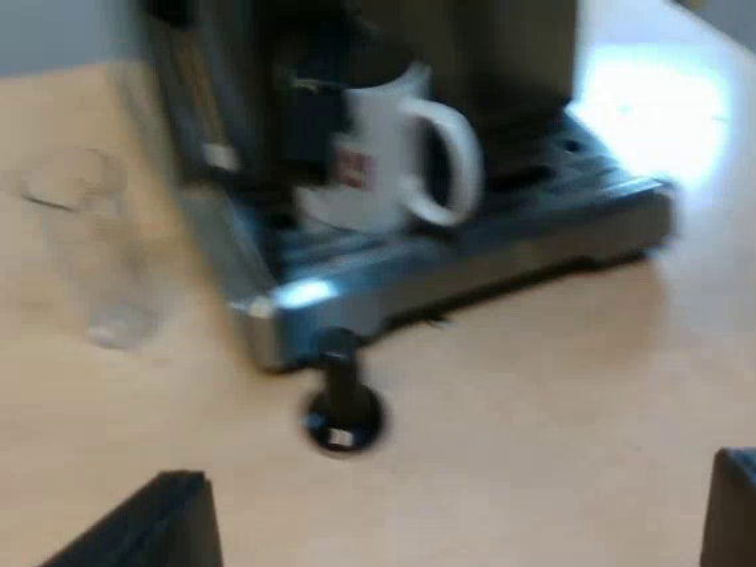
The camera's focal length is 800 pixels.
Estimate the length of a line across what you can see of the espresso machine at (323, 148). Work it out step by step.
Physical size: about 30.8 cm
Opposite edges: (176, 197), (575, 66)
Size in the image = sqrt((575 - 176)^2 + (197 - 66)^2) = 420 px
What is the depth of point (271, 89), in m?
0.485
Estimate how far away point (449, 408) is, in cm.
48.0
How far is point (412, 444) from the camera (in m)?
0.460
